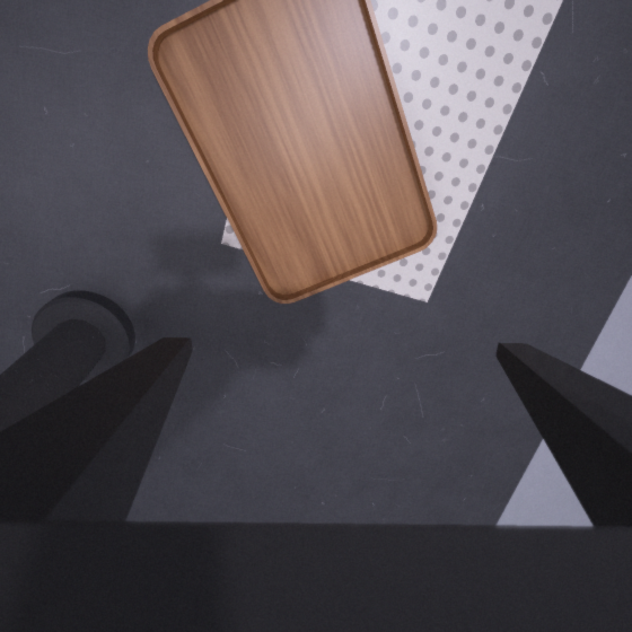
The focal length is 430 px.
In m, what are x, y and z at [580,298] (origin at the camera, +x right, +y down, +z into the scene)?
(0.264, -0.017, 0.432)

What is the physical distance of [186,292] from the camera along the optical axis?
0.416 metres

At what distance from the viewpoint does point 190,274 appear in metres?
0.408

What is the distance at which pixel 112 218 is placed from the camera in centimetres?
38.4

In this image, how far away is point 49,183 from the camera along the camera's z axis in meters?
0.370

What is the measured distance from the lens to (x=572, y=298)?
0.431 meters

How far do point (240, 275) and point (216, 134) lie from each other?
12.4 cm

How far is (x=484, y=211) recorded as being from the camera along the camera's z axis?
15.44 inches

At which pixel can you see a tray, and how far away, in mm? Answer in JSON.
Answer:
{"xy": [298, 137], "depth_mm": 358}

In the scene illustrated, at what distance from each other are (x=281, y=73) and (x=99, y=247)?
0.721 ft

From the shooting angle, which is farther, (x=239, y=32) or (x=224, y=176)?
(x=224, y=176)

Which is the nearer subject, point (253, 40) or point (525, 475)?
point (253, 40)

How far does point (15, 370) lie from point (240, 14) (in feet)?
1.020

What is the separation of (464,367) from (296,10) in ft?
1.177

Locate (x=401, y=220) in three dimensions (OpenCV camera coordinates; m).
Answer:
(0.077, -0.086, 0.390)

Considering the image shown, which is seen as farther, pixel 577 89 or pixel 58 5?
pixel 577 89

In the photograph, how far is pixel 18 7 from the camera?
318 millimetres

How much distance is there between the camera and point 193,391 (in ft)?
1.518
